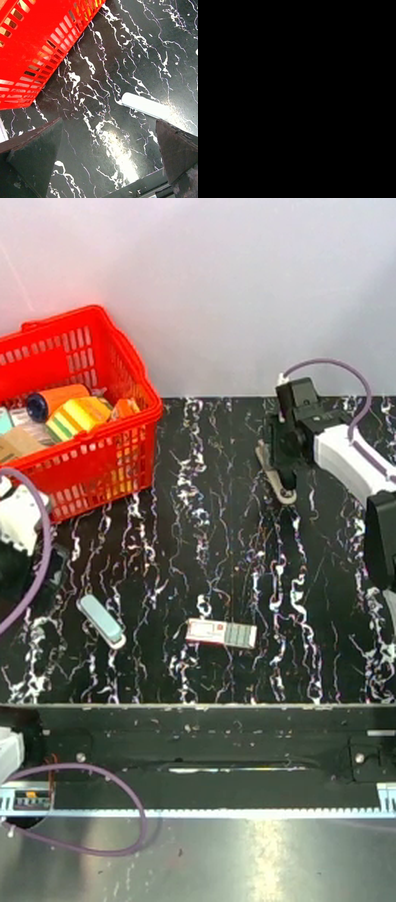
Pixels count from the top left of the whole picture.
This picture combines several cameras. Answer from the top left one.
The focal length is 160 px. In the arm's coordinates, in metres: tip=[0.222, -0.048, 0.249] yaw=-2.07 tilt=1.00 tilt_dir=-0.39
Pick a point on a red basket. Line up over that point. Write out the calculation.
Red basket: pixel (19, 61)
Going straight down, the gripper lands at: (125, 121)
Offset right in the image ~ -0.182 m
Offset up in the image ~ 0.104 m
Image right, in the arm's axes = (cos(yaw), sin(yaw)) = (cos(-2.07), sin(-2.07)) = (-0.479, -0.878)
Image up, in the arm's axes = (-sin(yaw), cos(yaw)) = (0.878, -0.479)
Move = offset right * image right + offset up * image up = -0.182 * (-0.479, -0.878) + 0.104 * (0.878, -0.479) = (0.178, 0.110) m
Target = tip + move = (0.222, -0.048) + (0.178, 0.110) = (0.400, 0.062) m
Length of the move = sqrt(0.178**2 + 0.110**2) = 0.209 m
Lined up to begin with (within 0.02 m)? 0.209 >= 0.02, so no
